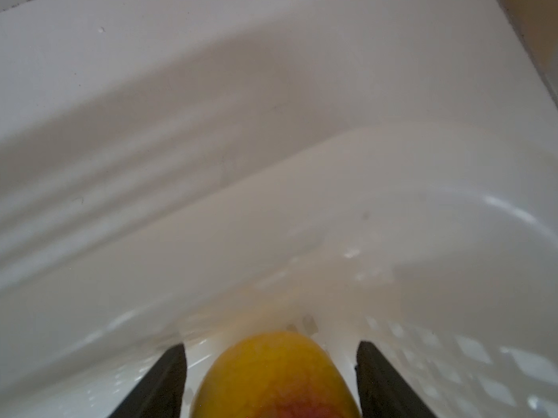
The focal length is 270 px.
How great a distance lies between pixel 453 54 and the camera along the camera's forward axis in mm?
159

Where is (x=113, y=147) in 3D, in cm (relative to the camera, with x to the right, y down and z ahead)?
(-9.4, -3.3, 14.7)

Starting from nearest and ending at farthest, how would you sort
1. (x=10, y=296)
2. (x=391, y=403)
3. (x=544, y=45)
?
(x=391, y=403), (x=10, y=296), (x=544, y=45)

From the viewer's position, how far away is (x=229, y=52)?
6.25 inches

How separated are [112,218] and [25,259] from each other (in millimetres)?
48

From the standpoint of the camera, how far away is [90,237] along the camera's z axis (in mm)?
138

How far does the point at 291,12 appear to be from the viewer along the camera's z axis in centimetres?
16.4

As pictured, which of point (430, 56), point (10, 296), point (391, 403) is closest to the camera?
point (391, 403)

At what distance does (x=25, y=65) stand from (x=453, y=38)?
25.7 centimetres

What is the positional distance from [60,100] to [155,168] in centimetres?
7.2

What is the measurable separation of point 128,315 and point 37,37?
16.8cm

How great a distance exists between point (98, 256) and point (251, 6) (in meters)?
0.164

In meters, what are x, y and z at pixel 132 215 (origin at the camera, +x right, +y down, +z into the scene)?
(-0.079, 0.003, 0.141)

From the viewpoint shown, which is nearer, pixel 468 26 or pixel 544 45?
pixel 468 26

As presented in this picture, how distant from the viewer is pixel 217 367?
0.088 m

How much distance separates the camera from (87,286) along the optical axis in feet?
0.440

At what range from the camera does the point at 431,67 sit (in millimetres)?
157

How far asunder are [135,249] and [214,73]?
0.104 metres

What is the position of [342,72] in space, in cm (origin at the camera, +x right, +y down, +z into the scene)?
(3.6, -7.4, 15.5)

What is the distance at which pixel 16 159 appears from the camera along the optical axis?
14.6 cm

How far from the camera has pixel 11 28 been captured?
0.159 m

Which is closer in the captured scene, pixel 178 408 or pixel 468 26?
pixel 178 408

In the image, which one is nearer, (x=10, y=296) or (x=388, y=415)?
(x=388, y=415)
